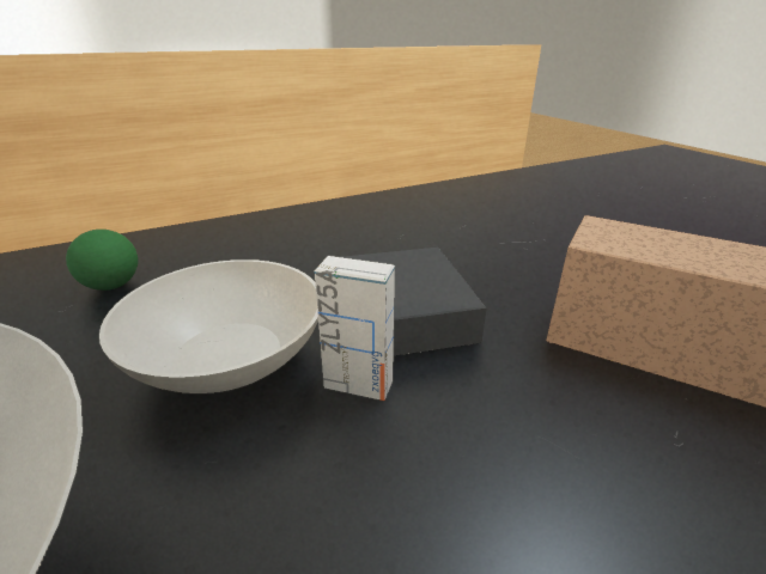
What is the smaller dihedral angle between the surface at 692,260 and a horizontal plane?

approx. 0°

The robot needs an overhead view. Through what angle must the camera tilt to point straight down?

approx. 60°

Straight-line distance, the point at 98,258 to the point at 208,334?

approx. 0.09 m

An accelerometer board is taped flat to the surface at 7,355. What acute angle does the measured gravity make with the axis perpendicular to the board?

approx. 58°

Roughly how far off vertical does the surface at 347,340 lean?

approx. 0°

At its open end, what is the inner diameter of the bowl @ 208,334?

approx. 0.10 m

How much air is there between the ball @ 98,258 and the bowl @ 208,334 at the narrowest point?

approx. 0.06 m

